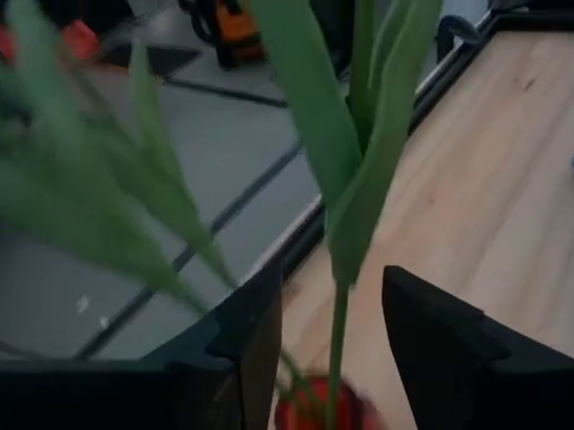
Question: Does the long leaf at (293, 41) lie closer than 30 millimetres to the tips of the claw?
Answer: No

